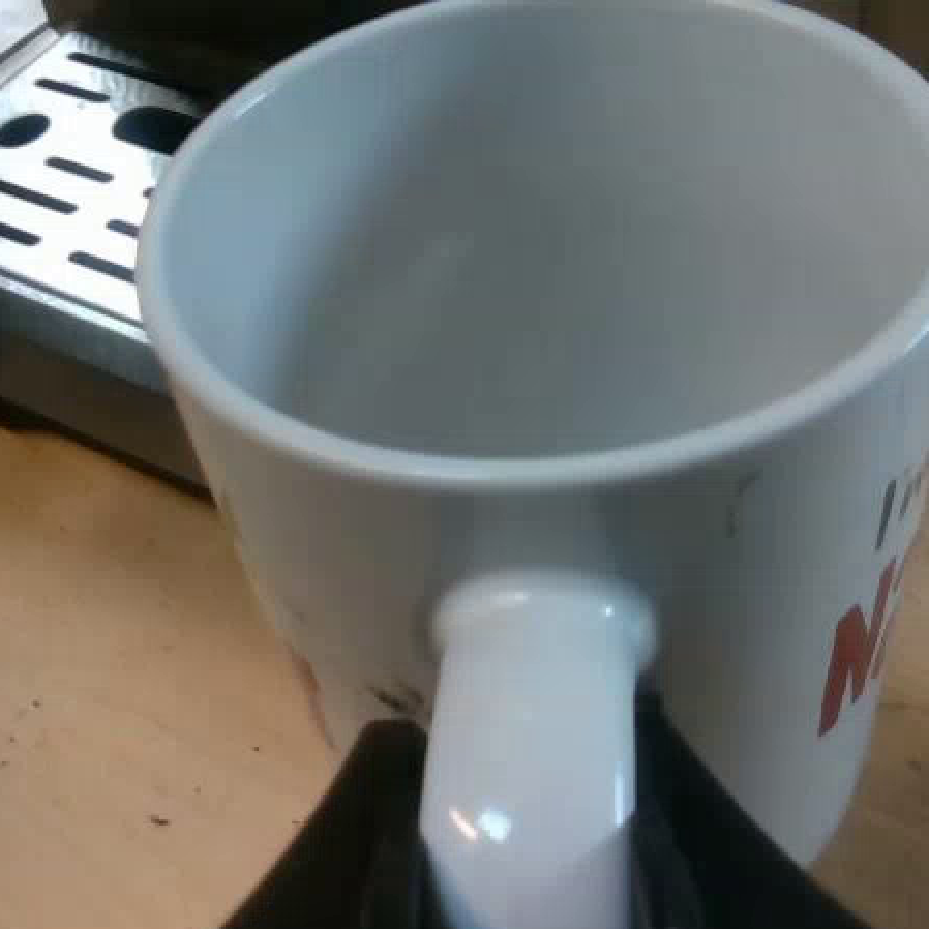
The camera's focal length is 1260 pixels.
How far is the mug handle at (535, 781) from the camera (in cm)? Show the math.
True size ~ 1.5 cm
Edges: (425, 773), (634, 789)
Apparent size = sqrt((634 - 425)**2 + (789 - 773)**2) = 210 px
Depth = focal length * true size / apparent size = 1260 * 1.5 / 210 = 9.0 cm
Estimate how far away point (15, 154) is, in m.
0.407
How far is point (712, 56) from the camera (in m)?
0.143
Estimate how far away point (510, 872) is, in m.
0.085
